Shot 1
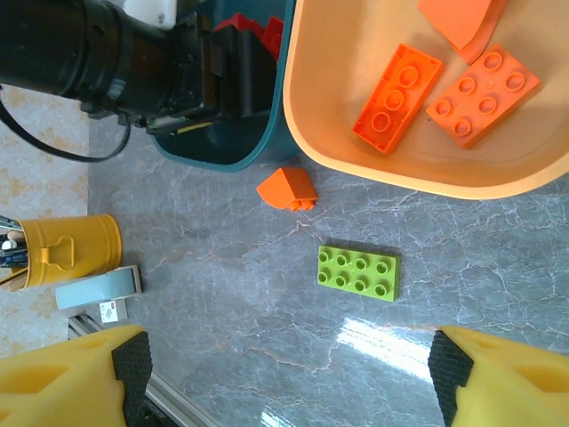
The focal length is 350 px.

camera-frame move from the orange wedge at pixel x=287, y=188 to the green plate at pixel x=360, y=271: 53 mm to the right, 61 mm down and 11 mm back
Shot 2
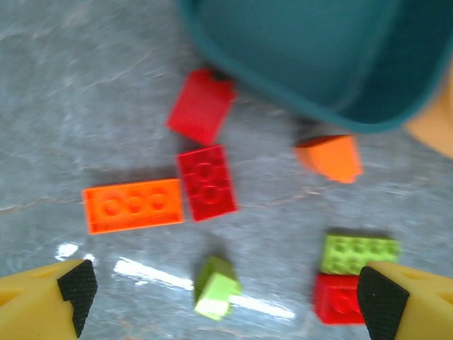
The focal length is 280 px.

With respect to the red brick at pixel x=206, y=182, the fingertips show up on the right side of the frame.
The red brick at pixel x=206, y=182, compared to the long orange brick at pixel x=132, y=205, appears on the right side in the image.
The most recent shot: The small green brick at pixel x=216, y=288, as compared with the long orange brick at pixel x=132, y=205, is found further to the right in the image.
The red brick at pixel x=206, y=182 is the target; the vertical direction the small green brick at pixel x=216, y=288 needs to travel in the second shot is up.
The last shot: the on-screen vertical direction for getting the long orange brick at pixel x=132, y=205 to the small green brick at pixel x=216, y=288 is down
